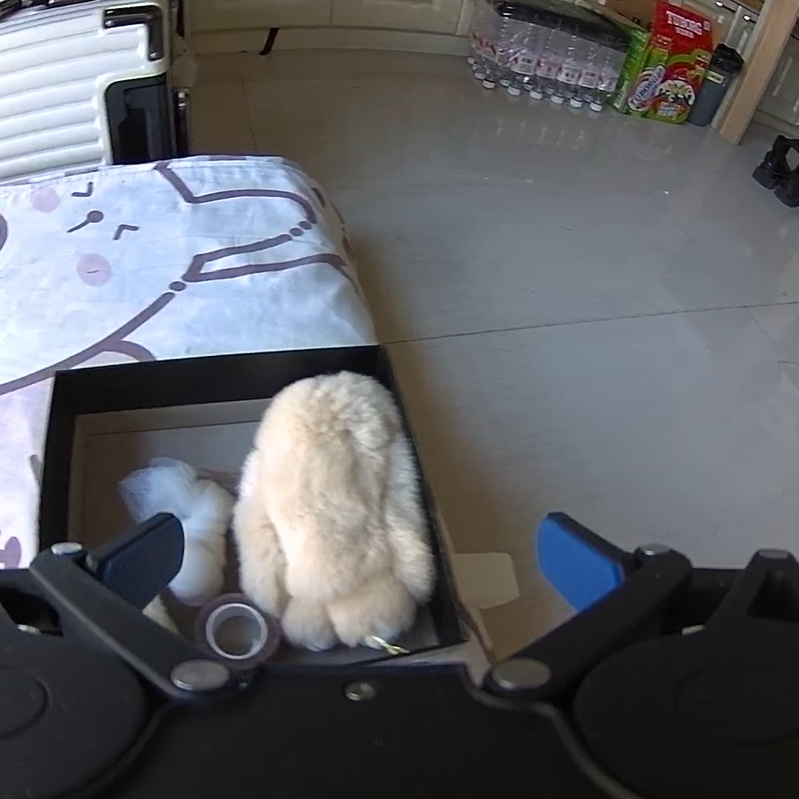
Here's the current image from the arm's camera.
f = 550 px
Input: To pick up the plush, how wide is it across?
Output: 10.0 cm
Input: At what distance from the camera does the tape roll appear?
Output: 25.8 cm
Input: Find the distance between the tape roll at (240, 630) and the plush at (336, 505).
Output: 8.5 cm
